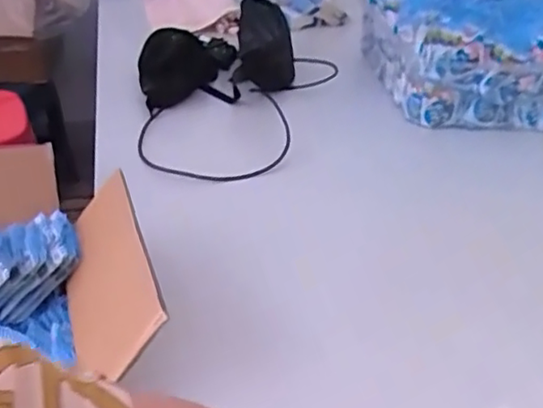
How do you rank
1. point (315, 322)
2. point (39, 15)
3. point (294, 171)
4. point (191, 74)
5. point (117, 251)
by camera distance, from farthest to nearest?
point (39, 15)
point (191, 74)
point (294, 171)
point (315, 322)
point (117, 251)

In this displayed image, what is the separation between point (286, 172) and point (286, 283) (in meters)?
0.18

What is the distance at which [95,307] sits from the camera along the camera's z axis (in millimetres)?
698

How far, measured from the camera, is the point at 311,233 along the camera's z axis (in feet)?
3.02

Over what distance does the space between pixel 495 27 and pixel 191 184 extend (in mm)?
559

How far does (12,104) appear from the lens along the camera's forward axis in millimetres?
1368

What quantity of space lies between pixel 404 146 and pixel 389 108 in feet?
0.33

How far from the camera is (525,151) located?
114.2 centimetres

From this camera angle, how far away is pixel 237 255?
33.76 inches

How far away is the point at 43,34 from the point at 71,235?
1.04m

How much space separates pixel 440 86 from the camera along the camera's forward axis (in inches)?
41.68

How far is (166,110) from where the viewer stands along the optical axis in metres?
1.06

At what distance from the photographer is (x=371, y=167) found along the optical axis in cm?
108.6

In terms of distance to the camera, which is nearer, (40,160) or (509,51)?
(40,160)

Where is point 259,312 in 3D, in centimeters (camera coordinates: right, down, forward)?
(-1.7, 14.6, 85.7)

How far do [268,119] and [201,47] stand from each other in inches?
8.67

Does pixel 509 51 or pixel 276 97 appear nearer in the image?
pixel 509 51

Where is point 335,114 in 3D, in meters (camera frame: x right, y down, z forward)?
(0.115, -0.161, 1.125)

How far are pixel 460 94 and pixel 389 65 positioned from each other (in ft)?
0.60

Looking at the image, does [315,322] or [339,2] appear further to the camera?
[339,2]

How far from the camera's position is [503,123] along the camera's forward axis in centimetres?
113.4

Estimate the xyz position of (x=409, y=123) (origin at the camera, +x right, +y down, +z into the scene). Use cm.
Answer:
(24.4, -14.4, 112.0)

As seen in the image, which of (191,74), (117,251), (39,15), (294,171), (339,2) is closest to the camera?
(117,251)
